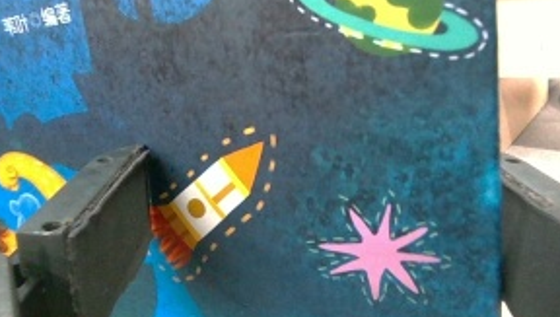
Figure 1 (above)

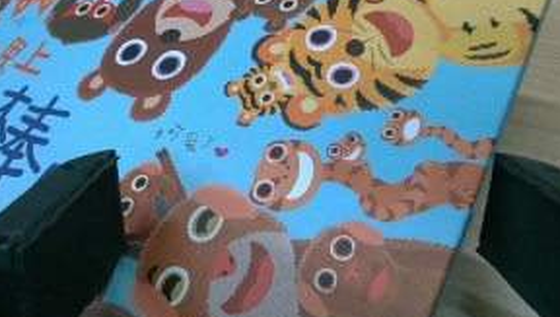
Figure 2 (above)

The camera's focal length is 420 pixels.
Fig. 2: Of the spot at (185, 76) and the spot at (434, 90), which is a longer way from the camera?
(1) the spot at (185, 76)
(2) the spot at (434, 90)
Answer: (1) the spot at (185, 76)
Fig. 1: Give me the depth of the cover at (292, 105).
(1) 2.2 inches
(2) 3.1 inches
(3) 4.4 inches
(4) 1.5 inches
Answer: (2) 3.1 inches
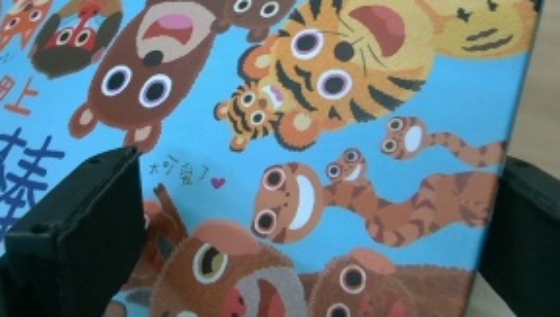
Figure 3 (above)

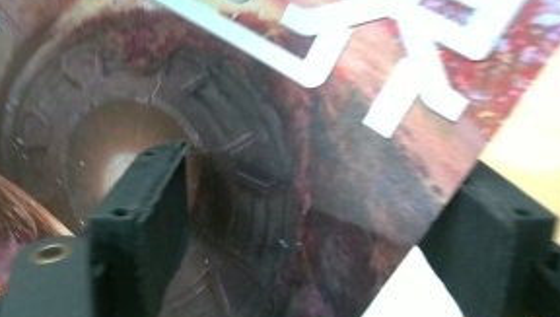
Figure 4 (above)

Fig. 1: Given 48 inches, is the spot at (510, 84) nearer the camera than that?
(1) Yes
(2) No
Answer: (2) No
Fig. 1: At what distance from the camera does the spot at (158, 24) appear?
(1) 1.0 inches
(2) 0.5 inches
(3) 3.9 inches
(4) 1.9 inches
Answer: (3) 3.9 inches
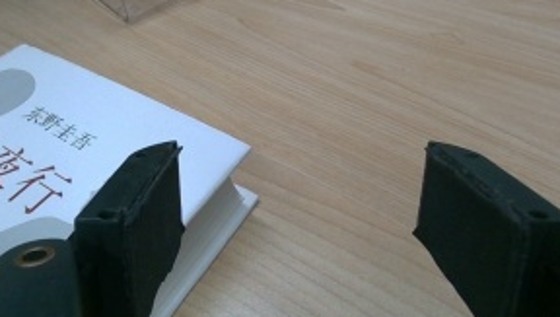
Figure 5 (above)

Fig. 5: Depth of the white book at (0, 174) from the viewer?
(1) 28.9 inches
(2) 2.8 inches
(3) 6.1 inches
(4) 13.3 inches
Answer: (3) 6.1 inches
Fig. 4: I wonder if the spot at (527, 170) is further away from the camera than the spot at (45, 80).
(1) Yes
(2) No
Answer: (1) Yes
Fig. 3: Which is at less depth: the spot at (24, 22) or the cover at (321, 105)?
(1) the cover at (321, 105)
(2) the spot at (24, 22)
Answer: (1) the cover at (321, 105)
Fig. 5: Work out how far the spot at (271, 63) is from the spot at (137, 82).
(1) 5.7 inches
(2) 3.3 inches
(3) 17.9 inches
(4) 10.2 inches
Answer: (2) 3.3 inches
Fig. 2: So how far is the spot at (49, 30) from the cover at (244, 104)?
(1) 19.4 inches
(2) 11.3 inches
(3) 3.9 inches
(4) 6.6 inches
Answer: (3) 3.9 inches
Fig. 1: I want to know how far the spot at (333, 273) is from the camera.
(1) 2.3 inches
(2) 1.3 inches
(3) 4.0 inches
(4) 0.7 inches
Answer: (3) 4.0 inches
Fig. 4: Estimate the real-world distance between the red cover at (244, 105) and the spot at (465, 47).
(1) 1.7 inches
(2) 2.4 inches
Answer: (1) 1.7 inches
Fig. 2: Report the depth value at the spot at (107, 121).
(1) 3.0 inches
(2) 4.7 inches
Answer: (2) 4.7 inches
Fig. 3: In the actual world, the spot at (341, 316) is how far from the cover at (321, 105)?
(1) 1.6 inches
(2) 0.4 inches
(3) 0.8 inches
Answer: (1) 1.6 inches
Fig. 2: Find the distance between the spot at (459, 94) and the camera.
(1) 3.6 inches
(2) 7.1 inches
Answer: (1) 3.6 inches
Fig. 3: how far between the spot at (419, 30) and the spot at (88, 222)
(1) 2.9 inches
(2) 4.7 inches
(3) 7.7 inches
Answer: (1) 2.9 inches
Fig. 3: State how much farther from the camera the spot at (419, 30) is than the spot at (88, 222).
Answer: 0.8 inches
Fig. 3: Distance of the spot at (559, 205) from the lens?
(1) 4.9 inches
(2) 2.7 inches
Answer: (2) 2.7 inches
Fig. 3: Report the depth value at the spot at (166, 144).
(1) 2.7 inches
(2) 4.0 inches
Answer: (2) 4.0 inches
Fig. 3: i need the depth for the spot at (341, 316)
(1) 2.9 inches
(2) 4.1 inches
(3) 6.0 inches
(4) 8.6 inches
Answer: (1) 2.9 inches
